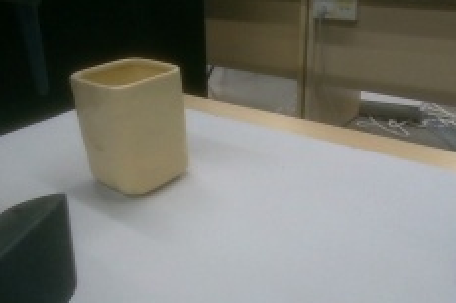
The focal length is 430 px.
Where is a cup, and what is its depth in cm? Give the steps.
Pixel: (131, 125)
Opposite edges: (83, 137), (184, 117)
Span in the image = sqrt((184 - 83)^2 + (137 - 117)^2) = 103 px
True span ≈ 9.7 cm
Distance = focal length * true span / span in the image = 430 * 9.7 / 103 = 40.5 cm
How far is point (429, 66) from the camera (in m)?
1.542
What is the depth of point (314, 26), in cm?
170.3
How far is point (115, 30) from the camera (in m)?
1.263
